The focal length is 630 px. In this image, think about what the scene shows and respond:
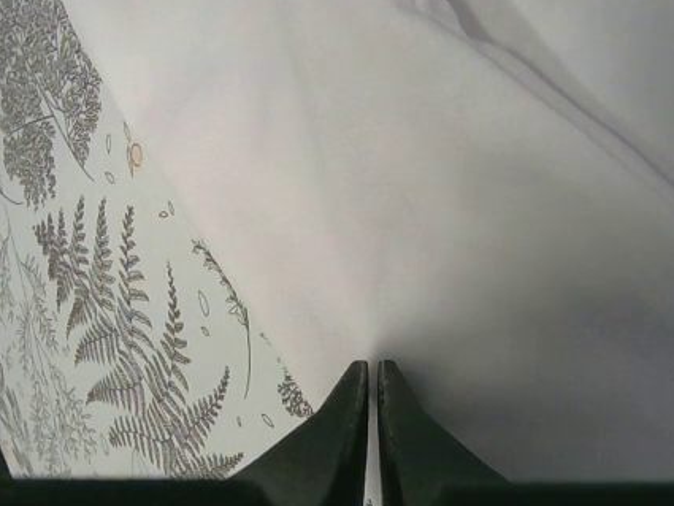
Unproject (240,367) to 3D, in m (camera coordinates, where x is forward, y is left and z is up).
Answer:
(0.194, 0.030, -0.036)

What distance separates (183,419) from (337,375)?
0.286ft

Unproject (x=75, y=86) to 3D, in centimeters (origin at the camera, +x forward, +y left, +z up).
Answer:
(24.5, 9.8, 6.3)

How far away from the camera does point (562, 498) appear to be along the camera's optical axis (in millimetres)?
32

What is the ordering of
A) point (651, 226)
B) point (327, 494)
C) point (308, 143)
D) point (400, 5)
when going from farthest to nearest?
1. point (308, 143)
2. point (400, 5)
3. point (651, 226)
4. point (327, 494)

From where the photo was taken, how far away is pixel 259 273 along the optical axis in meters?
0.173

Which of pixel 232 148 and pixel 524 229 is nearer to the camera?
pixel 524 229

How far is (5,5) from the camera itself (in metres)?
0.280

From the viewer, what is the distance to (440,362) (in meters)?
0.136

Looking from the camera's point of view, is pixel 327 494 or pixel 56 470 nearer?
pixel 327 494

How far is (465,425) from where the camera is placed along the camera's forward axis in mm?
134

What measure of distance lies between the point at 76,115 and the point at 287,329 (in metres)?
0.136

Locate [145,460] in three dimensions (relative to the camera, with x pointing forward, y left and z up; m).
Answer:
(0.245, 0.075, -0.082)

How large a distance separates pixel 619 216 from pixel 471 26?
47mm

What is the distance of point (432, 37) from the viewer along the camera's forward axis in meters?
0.125

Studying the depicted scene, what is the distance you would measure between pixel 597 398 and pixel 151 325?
0.536 feet

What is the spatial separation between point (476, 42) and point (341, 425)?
77 millimetres

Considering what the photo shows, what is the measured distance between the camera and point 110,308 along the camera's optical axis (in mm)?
248

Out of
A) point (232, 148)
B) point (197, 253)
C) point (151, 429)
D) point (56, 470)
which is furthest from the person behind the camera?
point (56, 470)

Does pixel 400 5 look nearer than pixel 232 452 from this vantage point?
Yes

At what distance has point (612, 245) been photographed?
107 mm

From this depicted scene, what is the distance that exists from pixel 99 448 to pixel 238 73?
187 millimetres

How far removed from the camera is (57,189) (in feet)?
0.876
